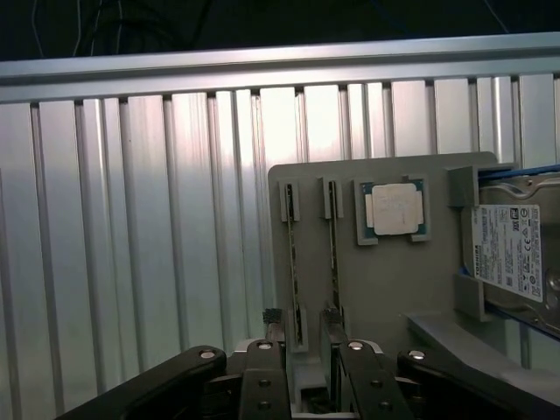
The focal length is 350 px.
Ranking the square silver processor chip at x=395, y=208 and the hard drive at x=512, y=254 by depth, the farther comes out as the square silver processor chip.
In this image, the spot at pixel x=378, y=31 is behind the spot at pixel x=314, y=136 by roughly 812 millimeters.
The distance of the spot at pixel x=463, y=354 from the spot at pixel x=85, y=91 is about 371 millimeters.
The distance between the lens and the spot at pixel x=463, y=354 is 225 millimeters.
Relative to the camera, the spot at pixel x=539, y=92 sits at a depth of 316 millimeters.
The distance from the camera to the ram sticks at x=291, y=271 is 303 millimeters.
